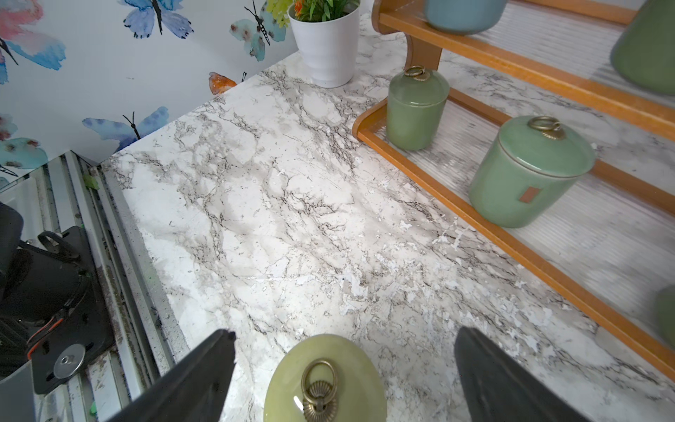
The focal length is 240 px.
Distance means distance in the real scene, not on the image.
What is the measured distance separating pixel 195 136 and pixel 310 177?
249 millimetres

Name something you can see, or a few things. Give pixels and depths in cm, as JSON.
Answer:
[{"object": "yellow-green canister", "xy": [326, 380], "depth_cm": 14.8}]

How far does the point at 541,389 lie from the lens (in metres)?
0.06

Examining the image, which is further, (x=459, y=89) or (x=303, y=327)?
(x=459, y=89)

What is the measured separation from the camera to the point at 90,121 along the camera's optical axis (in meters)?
0.45

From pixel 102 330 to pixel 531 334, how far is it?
0.45 meters

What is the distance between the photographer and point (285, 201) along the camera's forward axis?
0.34m

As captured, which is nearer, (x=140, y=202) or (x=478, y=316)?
(x=478, y=316)

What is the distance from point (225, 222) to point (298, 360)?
0.23 metres

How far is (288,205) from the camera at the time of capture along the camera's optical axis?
337mm

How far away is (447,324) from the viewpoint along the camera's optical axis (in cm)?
24.2

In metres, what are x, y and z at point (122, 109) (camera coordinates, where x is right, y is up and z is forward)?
(-0.430, 0.184, 0.467)

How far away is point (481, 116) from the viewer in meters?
0.38

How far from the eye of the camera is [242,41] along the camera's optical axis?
54.9 cm

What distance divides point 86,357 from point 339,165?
14.06 inches

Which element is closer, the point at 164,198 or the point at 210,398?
the point at 210,398

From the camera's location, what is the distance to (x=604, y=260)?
25.6 cm

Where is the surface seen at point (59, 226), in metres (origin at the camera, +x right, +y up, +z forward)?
(-0.416, -0.024, 0.351)
